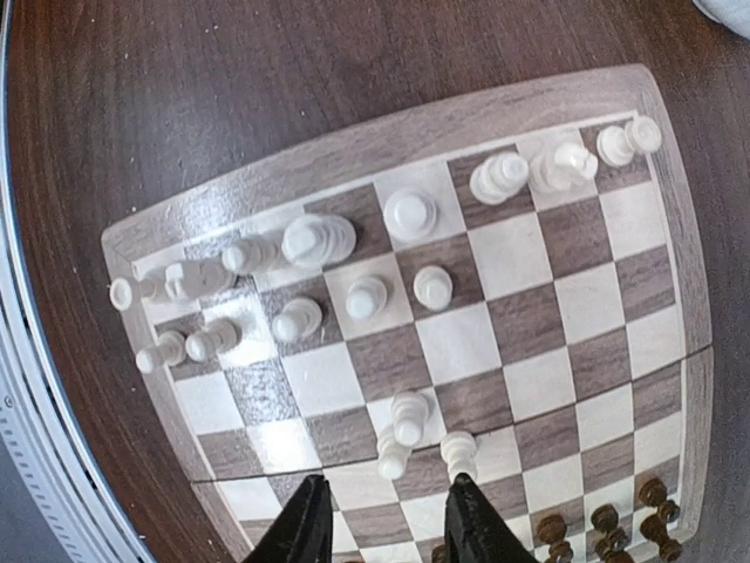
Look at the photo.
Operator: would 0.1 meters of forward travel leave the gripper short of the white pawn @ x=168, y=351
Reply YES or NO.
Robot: NO
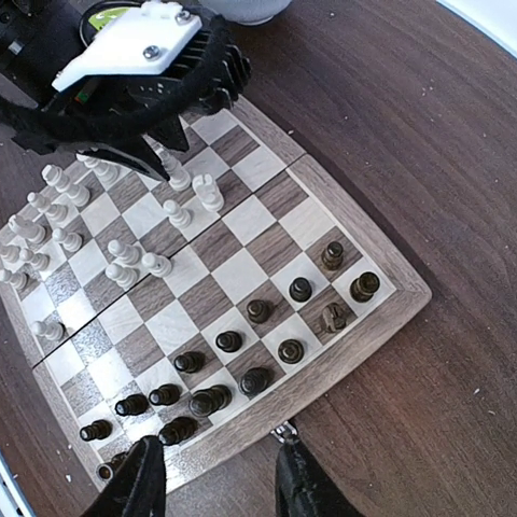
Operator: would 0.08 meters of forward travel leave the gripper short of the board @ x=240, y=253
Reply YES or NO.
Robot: YES
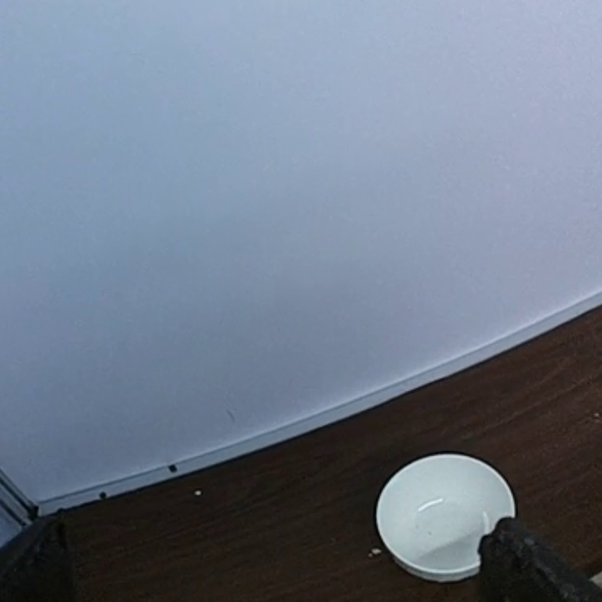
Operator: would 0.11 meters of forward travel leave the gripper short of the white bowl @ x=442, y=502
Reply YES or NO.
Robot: YES
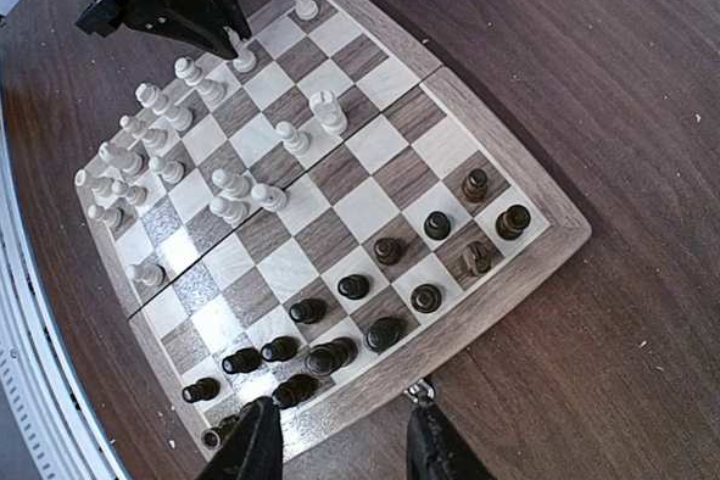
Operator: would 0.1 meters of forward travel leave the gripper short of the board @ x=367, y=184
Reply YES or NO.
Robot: YES
